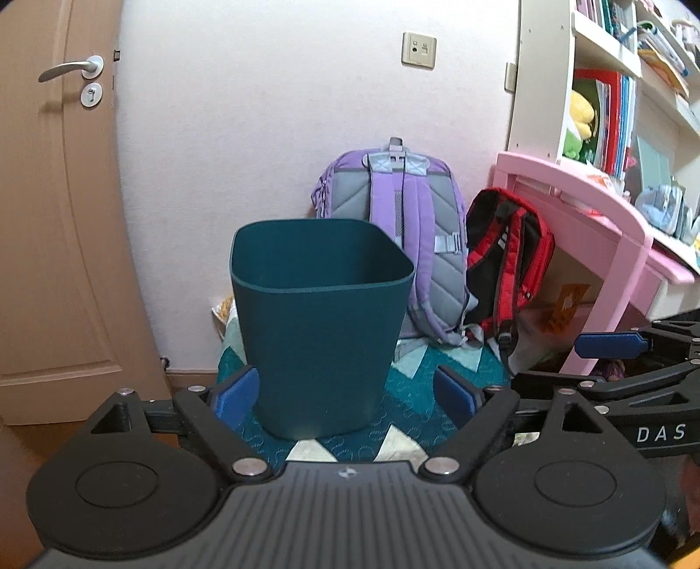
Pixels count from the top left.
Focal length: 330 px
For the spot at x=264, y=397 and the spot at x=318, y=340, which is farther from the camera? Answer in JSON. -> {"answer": "spot at x=264, y=397"}
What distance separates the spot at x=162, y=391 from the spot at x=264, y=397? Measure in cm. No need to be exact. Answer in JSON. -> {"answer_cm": 65}
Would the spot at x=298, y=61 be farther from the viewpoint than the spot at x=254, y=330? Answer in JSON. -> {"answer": true}
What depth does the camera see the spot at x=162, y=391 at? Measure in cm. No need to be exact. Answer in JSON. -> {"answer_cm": 86}
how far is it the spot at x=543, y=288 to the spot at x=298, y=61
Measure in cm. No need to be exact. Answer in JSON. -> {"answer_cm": 102}
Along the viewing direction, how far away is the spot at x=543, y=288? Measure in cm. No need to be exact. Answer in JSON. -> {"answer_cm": 100}
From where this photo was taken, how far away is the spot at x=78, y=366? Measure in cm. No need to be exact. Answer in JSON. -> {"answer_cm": 69}
